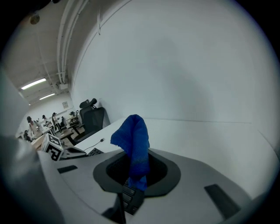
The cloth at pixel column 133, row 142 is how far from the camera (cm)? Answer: 9.5 cm
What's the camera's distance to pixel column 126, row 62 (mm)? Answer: 481 mm
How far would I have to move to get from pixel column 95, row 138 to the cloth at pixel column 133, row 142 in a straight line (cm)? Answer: 48.5 cm
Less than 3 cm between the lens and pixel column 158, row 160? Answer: nope
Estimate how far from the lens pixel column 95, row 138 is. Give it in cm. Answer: 43.4 cm
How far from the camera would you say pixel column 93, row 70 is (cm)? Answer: 80.7 cm
